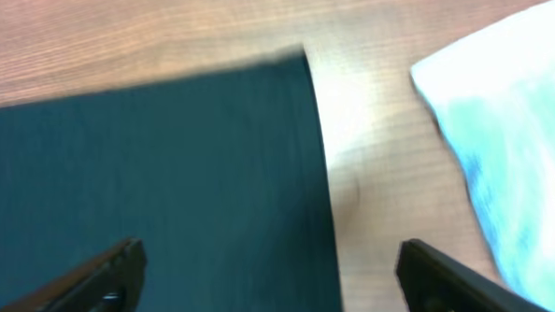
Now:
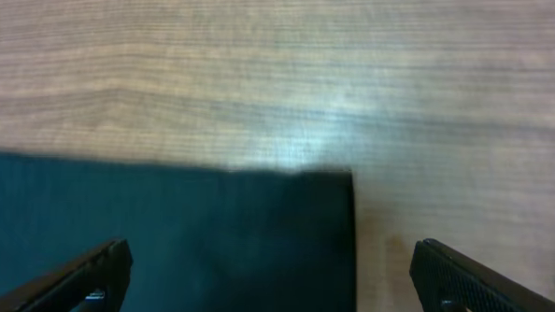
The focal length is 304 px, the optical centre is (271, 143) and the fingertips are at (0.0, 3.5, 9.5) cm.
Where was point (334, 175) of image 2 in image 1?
[292, 47]
